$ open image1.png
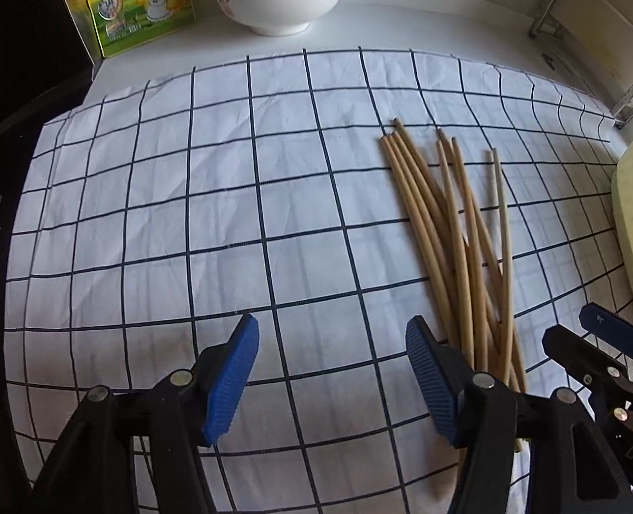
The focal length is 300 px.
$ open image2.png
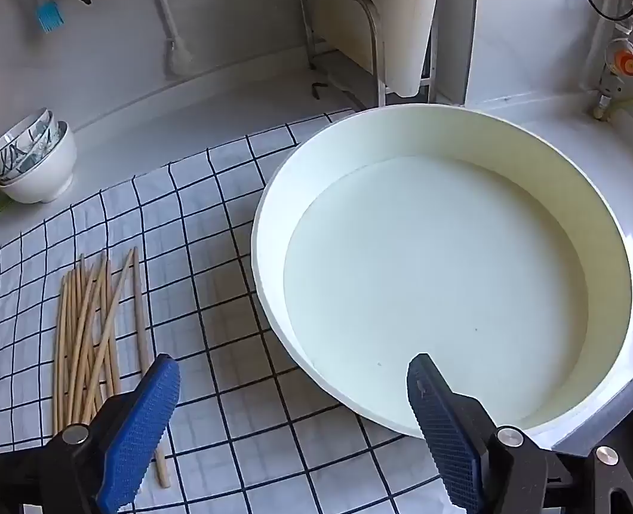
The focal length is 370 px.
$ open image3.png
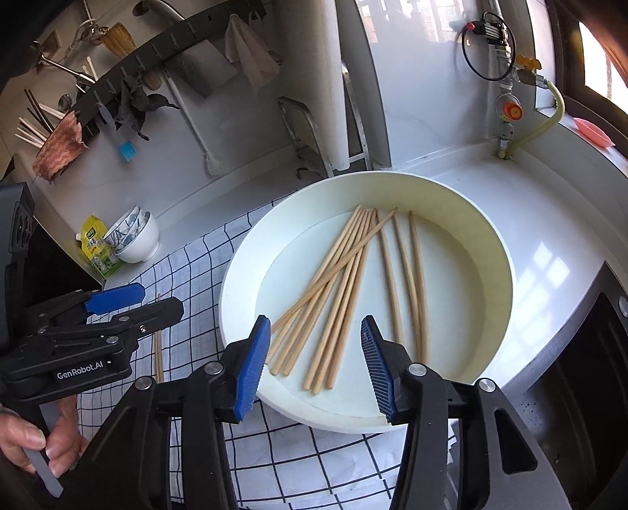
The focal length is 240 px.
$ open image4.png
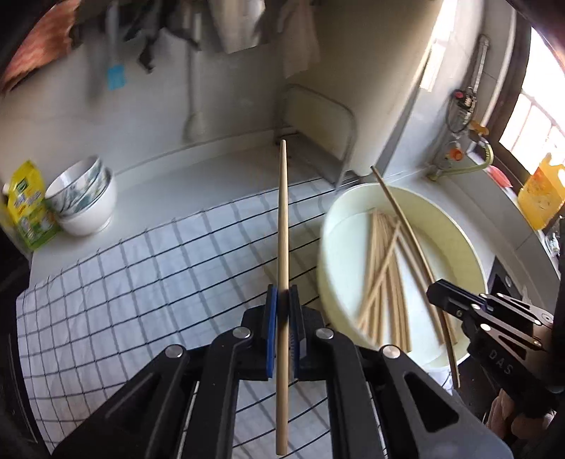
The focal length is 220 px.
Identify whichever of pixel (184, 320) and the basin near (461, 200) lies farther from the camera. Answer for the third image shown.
Pixel (184, 320).
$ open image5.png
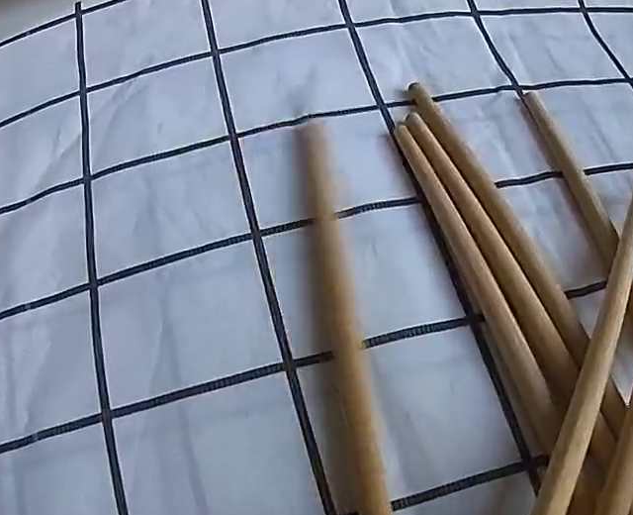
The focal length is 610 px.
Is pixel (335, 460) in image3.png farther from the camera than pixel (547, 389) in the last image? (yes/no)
Yes.
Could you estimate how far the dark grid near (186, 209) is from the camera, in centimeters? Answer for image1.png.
About 17.6 centimeters.
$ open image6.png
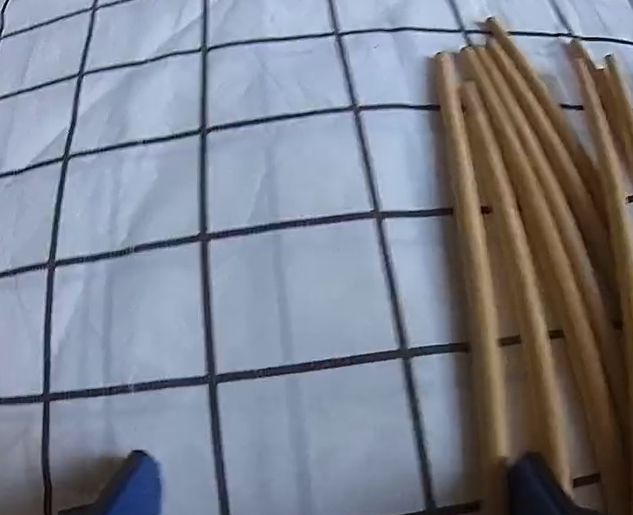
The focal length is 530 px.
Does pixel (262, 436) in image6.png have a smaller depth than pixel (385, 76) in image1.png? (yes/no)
Yes.
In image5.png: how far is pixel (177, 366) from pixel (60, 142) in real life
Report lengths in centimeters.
About 9.5 centimeters.
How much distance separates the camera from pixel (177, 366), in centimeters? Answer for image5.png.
About 14.4 centimeters.
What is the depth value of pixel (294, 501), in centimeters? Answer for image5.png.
About 12.4 centimeters.
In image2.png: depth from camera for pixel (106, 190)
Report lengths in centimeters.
About 37.8 centimeters.
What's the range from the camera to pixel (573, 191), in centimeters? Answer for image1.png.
About 20.1 centimeters.
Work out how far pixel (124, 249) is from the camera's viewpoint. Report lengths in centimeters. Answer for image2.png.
About 35.3 centimeters.
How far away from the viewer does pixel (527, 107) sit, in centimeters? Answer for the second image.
About 39.6 centimeters.
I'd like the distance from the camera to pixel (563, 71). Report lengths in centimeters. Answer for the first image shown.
About 28.4 centimeters.
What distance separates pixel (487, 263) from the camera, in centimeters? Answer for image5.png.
About 15.3 centimeters.
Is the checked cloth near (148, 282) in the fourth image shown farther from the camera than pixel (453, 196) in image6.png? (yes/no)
Yes.
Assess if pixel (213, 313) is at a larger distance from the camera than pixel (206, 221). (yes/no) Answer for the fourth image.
No.
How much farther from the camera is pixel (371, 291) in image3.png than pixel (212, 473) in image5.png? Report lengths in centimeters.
12.2 centimeters.
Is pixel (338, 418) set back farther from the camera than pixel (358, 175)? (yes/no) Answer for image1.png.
No.
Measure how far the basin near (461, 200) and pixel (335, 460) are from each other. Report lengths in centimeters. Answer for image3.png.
About 29.6 centimeters.
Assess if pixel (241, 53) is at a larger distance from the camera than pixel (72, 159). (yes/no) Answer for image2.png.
Yes.
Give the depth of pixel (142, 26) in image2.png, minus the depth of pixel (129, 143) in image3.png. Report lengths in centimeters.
6.7 centimeters.
